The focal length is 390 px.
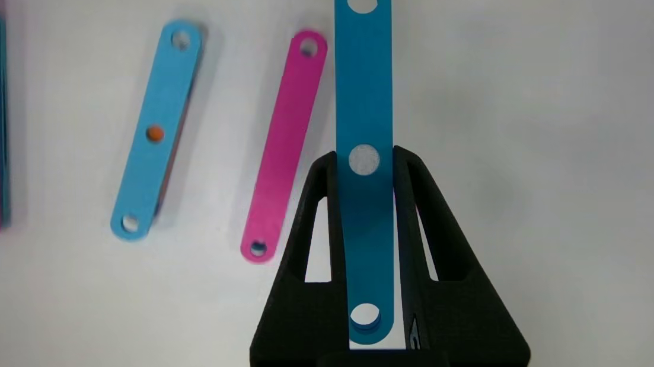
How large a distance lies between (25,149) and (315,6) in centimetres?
17.6

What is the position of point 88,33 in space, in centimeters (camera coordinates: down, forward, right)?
(-7.9, 20.3, -12.6)

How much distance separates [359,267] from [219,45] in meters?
0.14

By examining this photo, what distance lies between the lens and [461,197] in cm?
23.5

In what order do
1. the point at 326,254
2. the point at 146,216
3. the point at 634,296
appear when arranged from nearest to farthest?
the point at 146,216 → the point at 326,254 → the point at 634,296

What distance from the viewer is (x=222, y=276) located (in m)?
0.23

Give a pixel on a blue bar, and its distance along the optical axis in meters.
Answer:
(362, 81), 0.133 meters

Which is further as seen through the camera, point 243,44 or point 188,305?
point 188,305

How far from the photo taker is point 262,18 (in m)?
0.21

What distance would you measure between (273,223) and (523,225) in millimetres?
156

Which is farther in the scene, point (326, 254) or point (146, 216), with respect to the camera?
point (326, 254)

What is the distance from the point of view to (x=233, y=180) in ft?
0.73

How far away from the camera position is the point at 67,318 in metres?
0.23

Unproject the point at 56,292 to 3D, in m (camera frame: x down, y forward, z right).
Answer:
(0.064, 0.227, -0.157)

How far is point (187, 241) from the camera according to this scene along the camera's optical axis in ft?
0.74

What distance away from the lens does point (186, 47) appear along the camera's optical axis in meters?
0.20

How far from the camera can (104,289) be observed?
0.750ft
